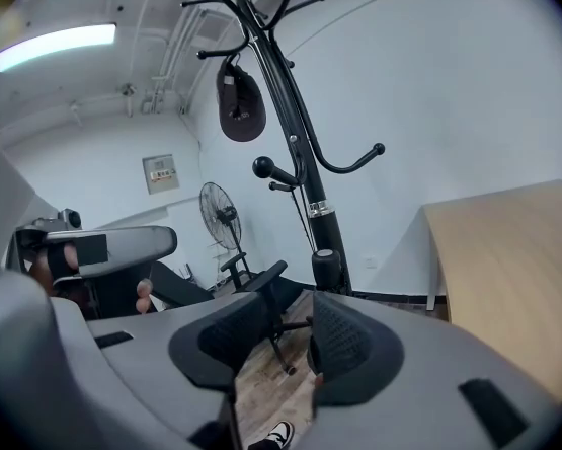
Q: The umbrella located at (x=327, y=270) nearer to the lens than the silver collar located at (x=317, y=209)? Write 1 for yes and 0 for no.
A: 1
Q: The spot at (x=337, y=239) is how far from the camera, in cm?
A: 25.2 centimeters
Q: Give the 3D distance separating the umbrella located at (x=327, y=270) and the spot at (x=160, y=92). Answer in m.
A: 2.963 meters
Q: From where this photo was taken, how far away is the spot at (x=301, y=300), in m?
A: 1.450 meters
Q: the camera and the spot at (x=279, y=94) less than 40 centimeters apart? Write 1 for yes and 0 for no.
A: 1
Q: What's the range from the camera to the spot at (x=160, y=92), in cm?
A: 143.5 centimeters
